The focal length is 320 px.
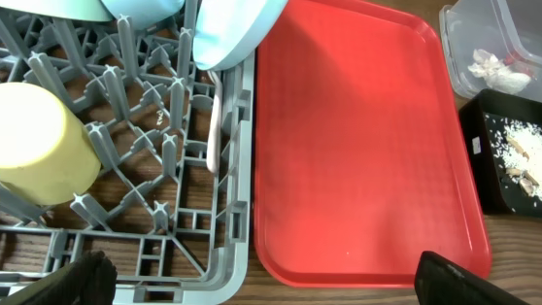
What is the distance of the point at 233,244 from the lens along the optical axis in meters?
0.223

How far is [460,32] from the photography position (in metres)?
0.530

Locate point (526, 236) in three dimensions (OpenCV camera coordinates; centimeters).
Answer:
(34.9, 11.5, 43.0)

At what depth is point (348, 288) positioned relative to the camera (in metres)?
0.331

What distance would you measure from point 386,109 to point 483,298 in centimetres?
39.9

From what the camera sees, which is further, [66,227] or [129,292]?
[66,227]

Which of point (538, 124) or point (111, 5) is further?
point (538, 124)

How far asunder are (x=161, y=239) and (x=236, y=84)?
0.518ft

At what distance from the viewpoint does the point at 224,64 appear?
271 millimetres

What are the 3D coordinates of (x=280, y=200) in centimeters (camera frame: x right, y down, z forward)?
(1.0, 5.2, 34.3)

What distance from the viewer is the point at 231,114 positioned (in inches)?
11.87

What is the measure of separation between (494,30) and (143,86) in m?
0.489

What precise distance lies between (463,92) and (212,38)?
1.290 ft

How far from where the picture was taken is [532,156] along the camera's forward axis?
48.4cm

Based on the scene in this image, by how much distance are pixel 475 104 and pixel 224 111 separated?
36.3 cm

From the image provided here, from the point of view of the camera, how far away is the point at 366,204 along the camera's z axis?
373mm

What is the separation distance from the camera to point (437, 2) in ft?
1.880

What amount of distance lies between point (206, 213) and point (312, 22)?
1.034ft

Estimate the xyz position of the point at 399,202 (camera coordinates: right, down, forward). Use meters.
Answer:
(0.158, 0.062, 0.387)

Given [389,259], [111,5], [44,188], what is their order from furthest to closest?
[389,259] > [111,5] > [44,188]

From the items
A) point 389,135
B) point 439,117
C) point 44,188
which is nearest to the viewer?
point 44,188

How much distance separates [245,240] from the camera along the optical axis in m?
0.225

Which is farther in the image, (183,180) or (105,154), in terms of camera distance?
(183,180)
